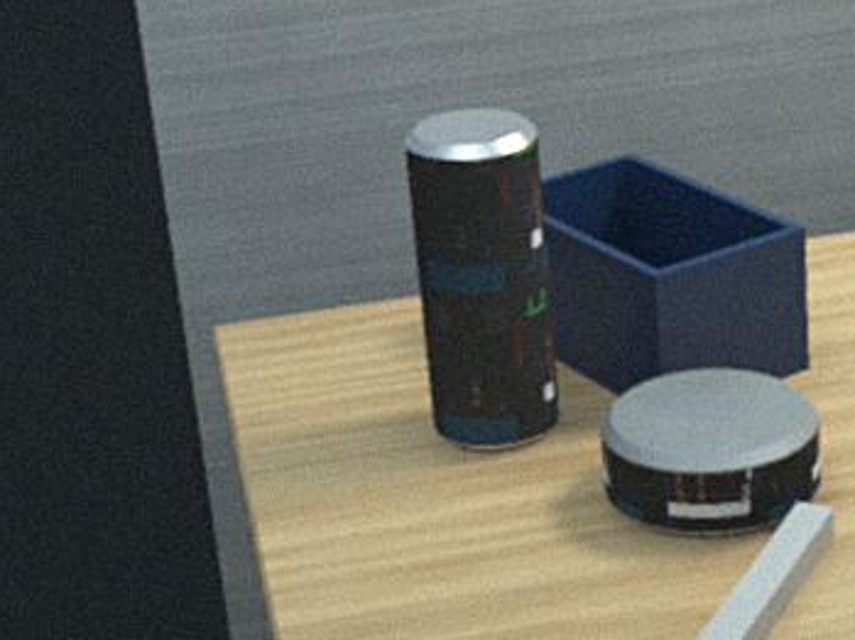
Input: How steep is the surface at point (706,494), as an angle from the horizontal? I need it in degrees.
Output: 90°
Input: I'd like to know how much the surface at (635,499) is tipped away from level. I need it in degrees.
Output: 90°
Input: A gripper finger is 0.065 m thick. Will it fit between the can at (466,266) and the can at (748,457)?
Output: no
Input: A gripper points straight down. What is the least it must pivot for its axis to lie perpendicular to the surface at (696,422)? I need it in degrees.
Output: 0°
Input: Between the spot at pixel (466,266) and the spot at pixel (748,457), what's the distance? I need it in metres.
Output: 0.141 m
